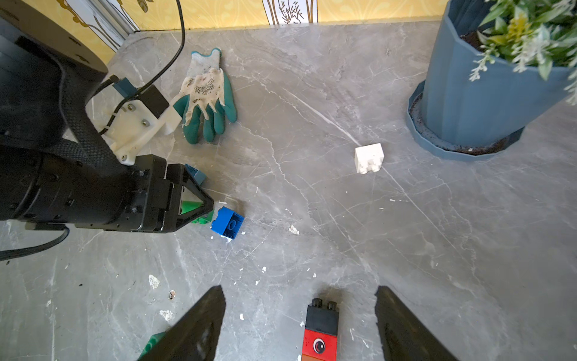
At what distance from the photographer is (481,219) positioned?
237 millimetres

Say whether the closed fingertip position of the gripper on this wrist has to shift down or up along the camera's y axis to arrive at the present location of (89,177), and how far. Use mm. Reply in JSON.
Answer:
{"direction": "up", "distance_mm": 54}

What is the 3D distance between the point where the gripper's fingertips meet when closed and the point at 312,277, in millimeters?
164

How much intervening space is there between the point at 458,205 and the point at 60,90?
35.8cm

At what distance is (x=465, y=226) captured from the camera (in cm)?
23.7

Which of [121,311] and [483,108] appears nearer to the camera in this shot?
[483,108]

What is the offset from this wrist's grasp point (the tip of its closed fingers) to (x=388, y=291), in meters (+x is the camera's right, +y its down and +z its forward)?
(0.040, -0.006, -0.006)

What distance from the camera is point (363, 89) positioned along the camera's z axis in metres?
0.348

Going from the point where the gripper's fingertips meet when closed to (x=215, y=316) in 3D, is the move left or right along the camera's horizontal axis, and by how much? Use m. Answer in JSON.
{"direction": "left", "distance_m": 0.035}

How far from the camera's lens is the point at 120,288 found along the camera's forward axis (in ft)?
0.950

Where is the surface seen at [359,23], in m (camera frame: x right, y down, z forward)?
(0.134, -0.304, 0.421)

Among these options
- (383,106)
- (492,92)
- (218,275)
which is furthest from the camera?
(383,106)

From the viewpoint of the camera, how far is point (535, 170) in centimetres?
24.3

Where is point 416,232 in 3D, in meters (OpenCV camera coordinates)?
(0.147, 0.057, 0.245)

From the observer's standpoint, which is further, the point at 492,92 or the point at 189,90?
the point at 189,90

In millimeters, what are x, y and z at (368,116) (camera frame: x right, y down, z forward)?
(118, -97, 325)

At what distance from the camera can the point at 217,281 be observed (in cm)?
26.7

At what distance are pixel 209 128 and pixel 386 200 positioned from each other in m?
0.300

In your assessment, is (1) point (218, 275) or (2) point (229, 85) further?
(2) point (229, 85)

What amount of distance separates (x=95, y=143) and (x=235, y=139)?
0.234 m

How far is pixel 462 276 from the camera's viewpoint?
219 mm

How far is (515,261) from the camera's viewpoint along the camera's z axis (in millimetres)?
215

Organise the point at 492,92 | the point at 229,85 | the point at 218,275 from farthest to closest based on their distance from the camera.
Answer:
the point at 229,85
the point at 218,275
the point at 492,92

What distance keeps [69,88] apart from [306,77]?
0.344 metres

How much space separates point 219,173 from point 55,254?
300 mm

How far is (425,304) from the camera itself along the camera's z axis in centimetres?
21.6

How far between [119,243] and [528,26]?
0.513 metres
